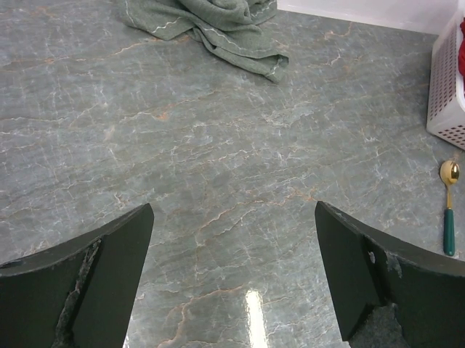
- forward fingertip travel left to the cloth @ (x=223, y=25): 430 mm
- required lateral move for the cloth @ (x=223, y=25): Left
